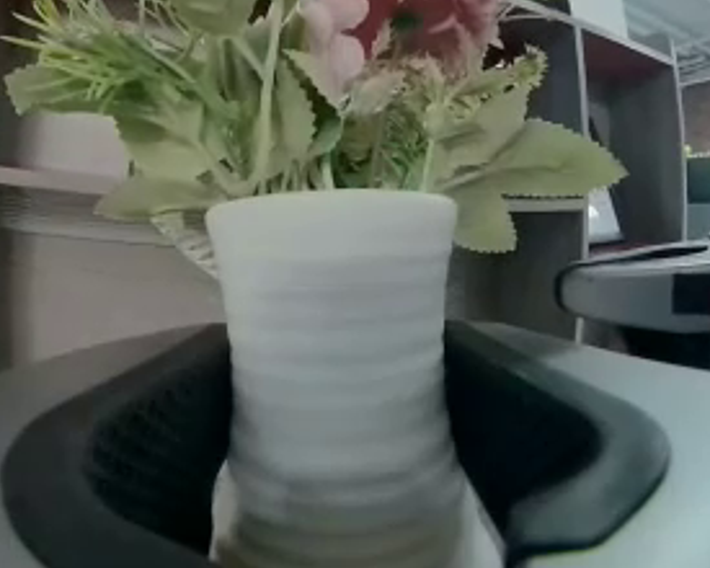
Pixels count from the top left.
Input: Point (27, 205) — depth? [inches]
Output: Roughly 12.4 inches from the viewpoint.
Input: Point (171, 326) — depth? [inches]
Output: Roughly 15.8 inches from the viewpoint.
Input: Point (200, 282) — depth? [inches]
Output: Roughly 15.8 inches from the viewpoint.
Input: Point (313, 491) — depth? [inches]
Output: Roughly 3.4 inches from the viewpoint.
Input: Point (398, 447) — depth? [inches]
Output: Roughly 3.5 inches from the viewpoint.
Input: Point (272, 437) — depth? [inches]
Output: Roughly 3.4 inches from the viewpoint.
